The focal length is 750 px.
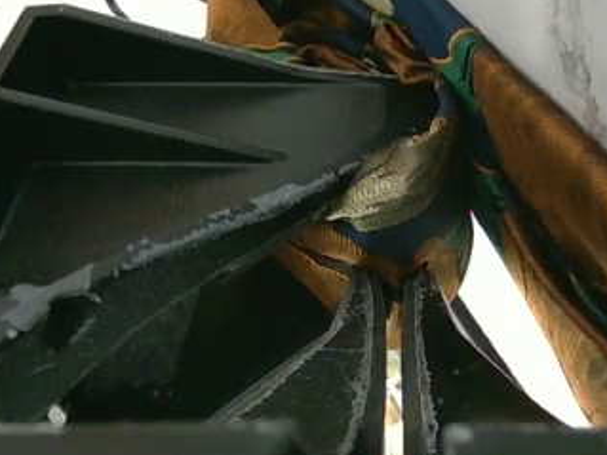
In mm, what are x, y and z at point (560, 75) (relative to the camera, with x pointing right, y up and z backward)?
(35, 21, -97)

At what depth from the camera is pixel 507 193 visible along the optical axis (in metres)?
0.128

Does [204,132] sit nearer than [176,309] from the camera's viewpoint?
Yes

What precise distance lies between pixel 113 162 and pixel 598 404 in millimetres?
93

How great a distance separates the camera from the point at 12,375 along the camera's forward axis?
10.7cm

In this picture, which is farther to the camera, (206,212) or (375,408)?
(206,212)

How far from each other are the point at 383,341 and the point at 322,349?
1.0 centimetres

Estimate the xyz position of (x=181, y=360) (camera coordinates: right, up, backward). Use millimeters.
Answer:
(-25, -28, -165)

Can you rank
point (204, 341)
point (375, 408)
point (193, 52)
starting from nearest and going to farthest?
1. point (375, 408)
2. point (193, 52)
3. point (204, 341)

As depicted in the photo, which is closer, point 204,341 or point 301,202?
point 301,202

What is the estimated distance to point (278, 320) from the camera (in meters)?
0.166

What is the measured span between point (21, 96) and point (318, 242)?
5.8 cm

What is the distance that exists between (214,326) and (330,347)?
0.070 m

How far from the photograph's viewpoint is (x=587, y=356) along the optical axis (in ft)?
0.385

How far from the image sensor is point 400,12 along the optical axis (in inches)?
5.45

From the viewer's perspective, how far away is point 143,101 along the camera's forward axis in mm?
147

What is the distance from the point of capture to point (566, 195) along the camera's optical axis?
10.5 centimetres

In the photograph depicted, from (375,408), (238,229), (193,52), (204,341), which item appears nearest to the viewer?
(375,408)

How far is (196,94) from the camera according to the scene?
0.482 ft

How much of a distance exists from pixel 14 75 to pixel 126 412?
0.071 meters

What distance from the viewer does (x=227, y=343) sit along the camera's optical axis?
165mm

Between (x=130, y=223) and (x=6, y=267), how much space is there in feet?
0.065

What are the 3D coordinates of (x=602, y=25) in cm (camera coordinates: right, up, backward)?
(3.4, 2.3, -7.9)
